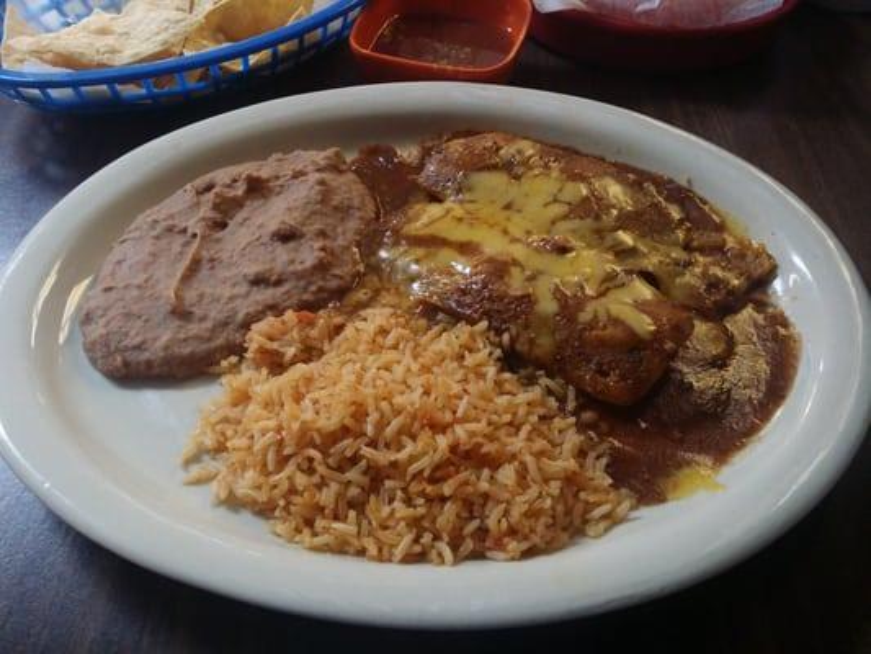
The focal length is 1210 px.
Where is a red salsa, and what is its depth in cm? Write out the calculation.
Pixel: (445, 41)
Edge pixels: (378, 35), (510, 46)
Size in pixels = √((510 − 378)² + (46 − 35)²) = 132 px
Actual size ≈ 6.0 cm
Distance from the camera = focal length × actual size / size in pixels = 1210 × 6.0 / 132 = 55.0 cm
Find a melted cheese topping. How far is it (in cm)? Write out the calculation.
Pixel: (540, 242)
Edge pixels: (409, 216), (677, 268)
Size in pixels = √((677 − 409)² + (268 − 216)²) = 273 px
Actual size ≈ 9.6 cm
Distance from the camera = focal length × actual size / size in pixels = 1210 × 9.6 / 273 = 42.5 cm
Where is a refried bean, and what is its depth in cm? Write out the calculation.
Pixel: (224, 264)
Edge pixels: (87, 345), (361, 185)
Size in pixels = √((361 − 87)² + (345 − 185)²) = 317 px
Actual size ≈ 11.3 cm
Distance from the camera = focal length × actual size / size in pixels = 1210 × 11.3 / 317 = 43.1 cm
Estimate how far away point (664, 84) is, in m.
0.555
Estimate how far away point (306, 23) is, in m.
0.510
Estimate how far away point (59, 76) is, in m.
0.485
